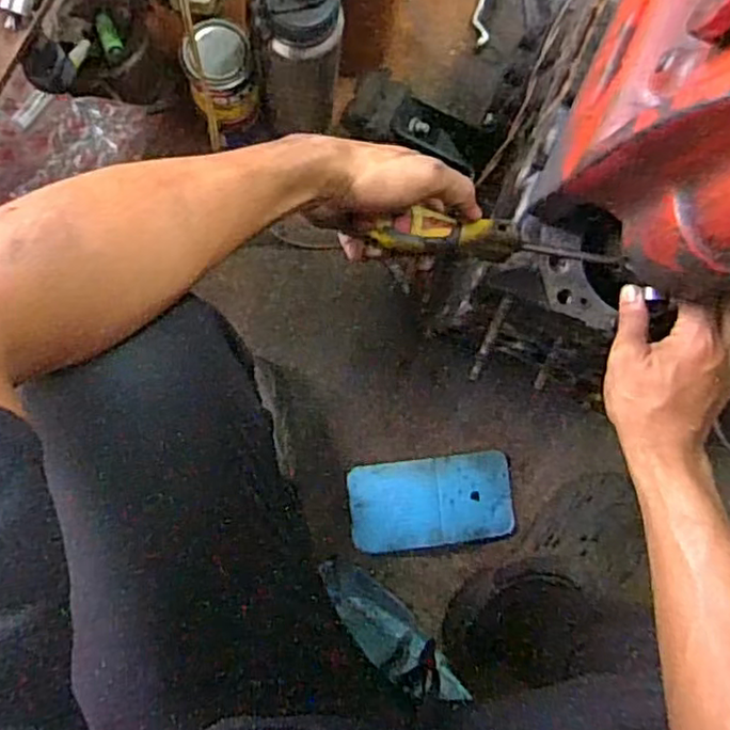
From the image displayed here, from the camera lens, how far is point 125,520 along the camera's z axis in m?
0.391

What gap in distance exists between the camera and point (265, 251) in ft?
2.735

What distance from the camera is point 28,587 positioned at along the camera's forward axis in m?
0.229

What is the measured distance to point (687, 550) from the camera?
0.436 metres

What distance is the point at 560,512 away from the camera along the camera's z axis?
78.3 centimetres

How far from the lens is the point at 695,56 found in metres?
0.407

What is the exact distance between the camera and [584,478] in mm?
783

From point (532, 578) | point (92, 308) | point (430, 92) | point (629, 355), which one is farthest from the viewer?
point (430, 92)

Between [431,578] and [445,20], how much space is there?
67.6cm

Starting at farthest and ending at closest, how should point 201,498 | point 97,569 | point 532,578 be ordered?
point 532,578 → point 201,498 → point 97,569

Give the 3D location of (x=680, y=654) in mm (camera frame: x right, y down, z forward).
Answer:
(190, 174, 420)

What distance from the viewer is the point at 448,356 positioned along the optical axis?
813 millimetres

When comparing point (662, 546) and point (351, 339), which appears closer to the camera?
point (662, 546)

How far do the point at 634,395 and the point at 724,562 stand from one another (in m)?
0.116

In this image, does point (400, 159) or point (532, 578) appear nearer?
point (400, 159)

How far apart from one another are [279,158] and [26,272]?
16.2 cm

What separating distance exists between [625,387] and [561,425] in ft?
1.103

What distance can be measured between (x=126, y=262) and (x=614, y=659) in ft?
2.024

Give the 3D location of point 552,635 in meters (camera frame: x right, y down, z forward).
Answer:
(0.199, 0.288, 0.743)

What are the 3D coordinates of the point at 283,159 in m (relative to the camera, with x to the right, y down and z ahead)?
(-0.047, -0.118, 0.403)

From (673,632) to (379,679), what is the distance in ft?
0.728

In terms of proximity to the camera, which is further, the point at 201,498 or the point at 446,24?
the point at 446,24

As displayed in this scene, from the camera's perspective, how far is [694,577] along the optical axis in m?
0.427
